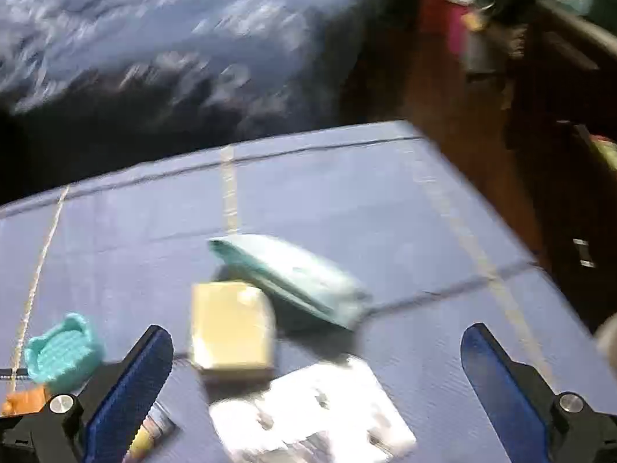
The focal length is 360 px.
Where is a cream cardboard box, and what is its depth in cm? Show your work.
Location: (232, 331)
Endpoints: (191, 328), (275, 330)
Size in the image = √((275 − 191)² + (330 − 328)²) = 84 px
Real size ≈ 4.1 cm
Distance from the camera = focal length × real size ÷ size in the image = 360 × 4.1 ÷ 84 = 17.6 cm
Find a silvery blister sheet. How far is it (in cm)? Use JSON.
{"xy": [314, 422], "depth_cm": 15.0}
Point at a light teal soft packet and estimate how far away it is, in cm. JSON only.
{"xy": [289, 276], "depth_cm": 17.8}
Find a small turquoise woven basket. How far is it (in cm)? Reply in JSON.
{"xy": [61, 353], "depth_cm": 15.5}
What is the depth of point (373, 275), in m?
0.213
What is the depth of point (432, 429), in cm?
14.7
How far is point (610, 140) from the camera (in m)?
0.642
